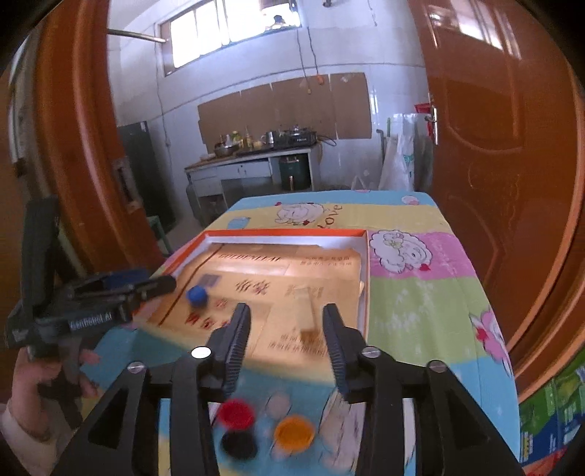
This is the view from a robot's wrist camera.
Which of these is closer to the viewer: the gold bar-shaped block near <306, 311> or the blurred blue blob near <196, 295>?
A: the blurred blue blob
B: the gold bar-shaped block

B: the gold bar-shaped block

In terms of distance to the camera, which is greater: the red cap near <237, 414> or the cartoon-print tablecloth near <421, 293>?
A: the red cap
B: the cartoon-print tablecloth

B: the cartoon-print tablecloth

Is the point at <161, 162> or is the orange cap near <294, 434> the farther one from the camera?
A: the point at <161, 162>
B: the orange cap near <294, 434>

A: the point at <161, 162>

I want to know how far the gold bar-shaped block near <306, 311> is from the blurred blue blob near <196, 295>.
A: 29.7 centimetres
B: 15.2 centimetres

B: 15.2 centimetres

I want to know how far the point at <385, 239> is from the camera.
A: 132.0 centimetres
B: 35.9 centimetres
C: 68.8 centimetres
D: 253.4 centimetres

B: 35.9 centimetres

